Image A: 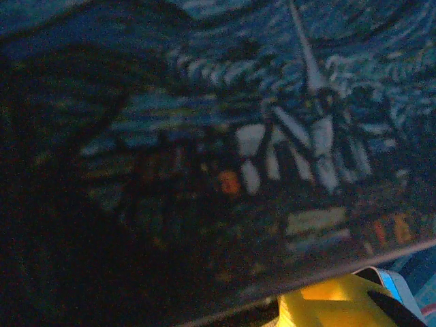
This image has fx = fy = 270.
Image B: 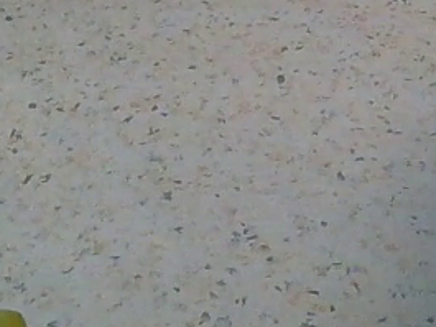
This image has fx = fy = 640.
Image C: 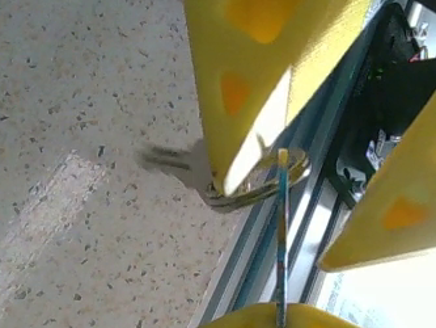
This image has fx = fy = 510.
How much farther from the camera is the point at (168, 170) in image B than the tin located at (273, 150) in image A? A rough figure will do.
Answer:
173 mm
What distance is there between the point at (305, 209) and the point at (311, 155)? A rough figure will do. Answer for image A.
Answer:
14 mm
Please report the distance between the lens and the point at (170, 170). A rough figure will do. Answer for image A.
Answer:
61 mm
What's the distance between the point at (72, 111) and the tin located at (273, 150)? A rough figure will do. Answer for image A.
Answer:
49 mm
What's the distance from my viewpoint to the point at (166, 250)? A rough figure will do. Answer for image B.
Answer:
214 mm
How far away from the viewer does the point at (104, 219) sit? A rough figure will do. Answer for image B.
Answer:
227 mm
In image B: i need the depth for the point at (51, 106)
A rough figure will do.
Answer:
271 mm
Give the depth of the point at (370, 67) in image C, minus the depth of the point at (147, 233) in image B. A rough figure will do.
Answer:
190 mm
